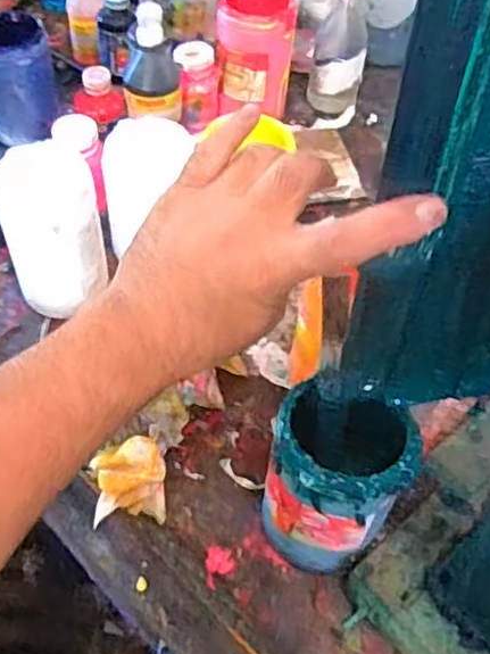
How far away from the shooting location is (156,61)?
81.9 centimetres

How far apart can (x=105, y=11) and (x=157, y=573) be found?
0.738 metres

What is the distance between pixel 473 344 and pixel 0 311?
522mm

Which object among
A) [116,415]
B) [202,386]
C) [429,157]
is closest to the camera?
[429,157]

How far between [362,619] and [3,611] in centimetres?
113.3

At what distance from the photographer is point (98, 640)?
144.8cm

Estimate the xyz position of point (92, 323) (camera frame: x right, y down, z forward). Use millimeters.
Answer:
(-83, -2, 373)

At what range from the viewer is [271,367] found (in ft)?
2.388

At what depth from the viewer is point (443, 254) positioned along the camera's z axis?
1.144ft

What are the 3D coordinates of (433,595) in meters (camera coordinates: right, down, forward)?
(0.137, 0.198, 0.550)

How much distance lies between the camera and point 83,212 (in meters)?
0.641

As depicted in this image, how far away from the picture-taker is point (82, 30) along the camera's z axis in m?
0.992

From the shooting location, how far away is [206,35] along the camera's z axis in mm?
950

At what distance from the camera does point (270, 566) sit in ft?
1.981

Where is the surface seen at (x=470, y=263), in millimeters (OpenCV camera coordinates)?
(109, -32, 360)

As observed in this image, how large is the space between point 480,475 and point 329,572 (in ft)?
0.479

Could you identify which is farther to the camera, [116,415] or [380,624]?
[380,624]

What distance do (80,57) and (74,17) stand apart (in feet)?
0.204

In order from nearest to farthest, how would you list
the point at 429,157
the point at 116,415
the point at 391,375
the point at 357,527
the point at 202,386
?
1. the point at 429,157
2. the point at 116,415
3. the point at 391,375
4. the point at 357,527
5. the point at 202,386

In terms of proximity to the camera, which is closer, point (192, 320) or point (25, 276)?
point (192, 320)

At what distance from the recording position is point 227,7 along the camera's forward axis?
2.787 feet

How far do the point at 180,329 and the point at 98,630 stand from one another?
4.219 ft

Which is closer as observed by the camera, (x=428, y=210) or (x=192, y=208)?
(x=428, y=210)
